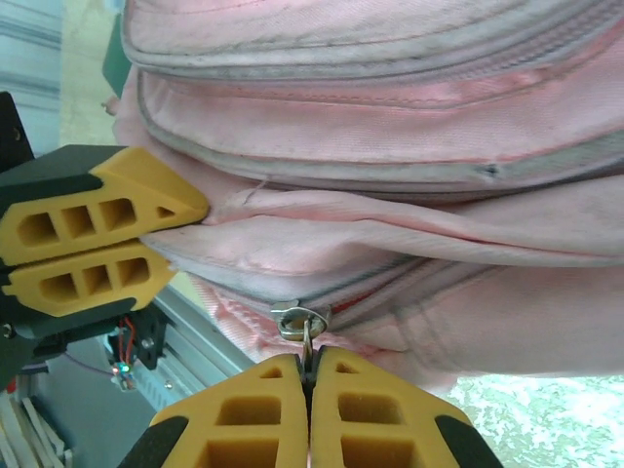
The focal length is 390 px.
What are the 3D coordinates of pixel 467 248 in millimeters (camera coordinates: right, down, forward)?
(33, 3, 80)

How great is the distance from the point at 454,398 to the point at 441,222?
0.556 feet

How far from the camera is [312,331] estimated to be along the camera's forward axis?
0.293 feet

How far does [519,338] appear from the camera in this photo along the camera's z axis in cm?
8.8

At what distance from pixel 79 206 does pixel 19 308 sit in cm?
3.9

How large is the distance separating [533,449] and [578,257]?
0.537 ft

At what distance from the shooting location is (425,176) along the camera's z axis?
0.091m

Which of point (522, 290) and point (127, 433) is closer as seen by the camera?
point (522, 290)

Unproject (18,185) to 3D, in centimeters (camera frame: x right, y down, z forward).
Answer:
(-8.5, -1.3, 11.1)

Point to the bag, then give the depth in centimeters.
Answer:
(409, 146), 9.3 centimeters

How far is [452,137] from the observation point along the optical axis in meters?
0.088

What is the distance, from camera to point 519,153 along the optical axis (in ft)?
0.265

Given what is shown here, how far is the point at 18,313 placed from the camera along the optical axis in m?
0.125

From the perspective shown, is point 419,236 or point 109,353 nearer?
point 419,236

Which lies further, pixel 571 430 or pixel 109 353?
pixel 109 353

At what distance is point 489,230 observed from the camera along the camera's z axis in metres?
0.080

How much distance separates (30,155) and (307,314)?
14.5 centimetres

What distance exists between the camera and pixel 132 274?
140mm
